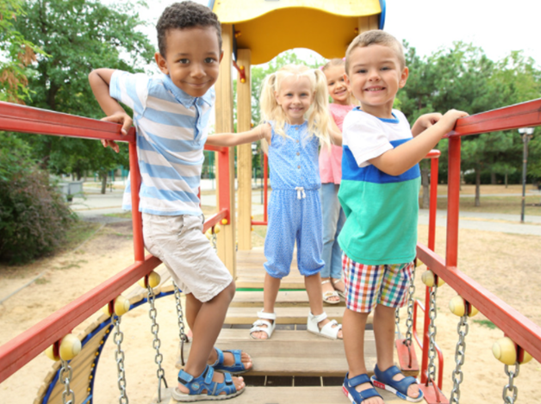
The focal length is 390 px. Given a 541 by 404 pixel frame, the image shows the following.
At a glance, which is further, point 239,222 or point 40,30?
point 40,30

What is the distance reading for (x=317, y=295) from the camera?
7.60 ft

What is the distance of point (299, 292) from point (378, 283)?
1.56 m

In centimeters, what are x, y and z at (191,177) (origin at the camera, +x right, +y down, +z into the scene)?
(-32, -10, 157)

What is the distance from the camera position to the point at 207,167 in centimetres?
4256

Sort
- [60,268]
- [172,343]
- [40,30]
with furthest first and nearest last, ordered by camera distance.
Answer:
[40,30]
[60,268]
[172,343]

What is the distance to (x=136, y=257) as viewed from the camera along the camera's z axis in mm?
1566

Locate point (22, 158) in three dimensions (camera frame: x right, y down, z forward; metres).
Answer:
(-5.59, -0.97, 8.77)

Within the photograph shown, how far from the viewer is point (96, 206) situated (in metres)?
18.5

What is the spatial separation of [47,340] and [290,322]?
179 centimetres

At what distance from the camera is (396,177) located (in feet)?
4.89

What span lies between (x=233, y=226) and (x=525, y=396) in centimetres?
356

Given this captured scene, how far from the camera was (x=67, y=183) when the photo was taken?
2191 cm

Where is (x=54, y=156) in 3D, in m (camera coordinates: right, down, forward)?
(-6.70, -1.42, 12.06)

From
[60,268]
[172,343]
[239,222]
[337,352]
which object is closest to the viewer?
[337,352]

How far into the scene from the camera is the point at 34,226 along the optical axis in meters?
8.30

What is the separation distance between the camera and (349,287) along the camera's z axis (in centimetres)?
162

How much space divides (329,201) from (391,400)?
1548 mm

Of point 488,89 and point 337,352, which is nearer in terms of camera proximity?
point 337,352

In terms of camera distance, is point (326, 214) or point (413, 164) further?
point (326, 214)

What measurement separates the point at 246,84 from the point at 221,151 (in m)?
1.43

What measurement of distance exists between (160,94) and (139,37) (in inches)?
524

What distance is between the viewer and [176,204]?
1472 millimetres
